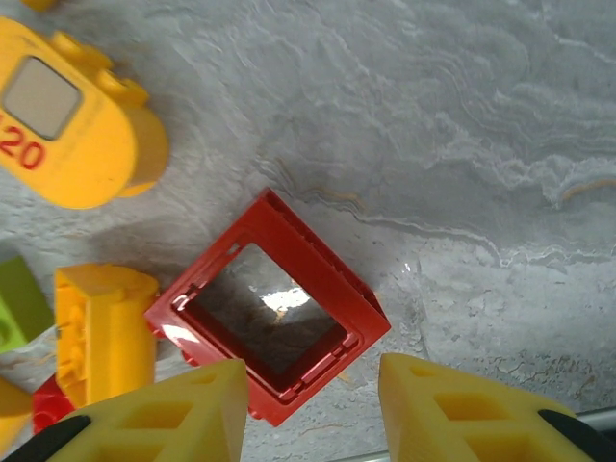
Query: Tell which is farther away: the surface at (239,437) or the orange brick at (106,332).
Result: The orange brick at (106,332).
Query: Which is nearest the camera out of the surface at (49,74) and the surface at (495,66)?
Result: The surface at (49,74).
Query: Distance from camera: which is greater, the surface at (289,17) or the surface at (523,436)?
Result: The surface at (289,17).
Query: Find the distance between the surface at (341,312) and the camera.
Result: 128 mm.
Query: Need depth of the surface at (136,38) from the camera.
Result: 135 mm.
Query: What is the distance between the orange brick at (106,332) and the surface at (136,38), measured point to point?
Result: 105 mm.
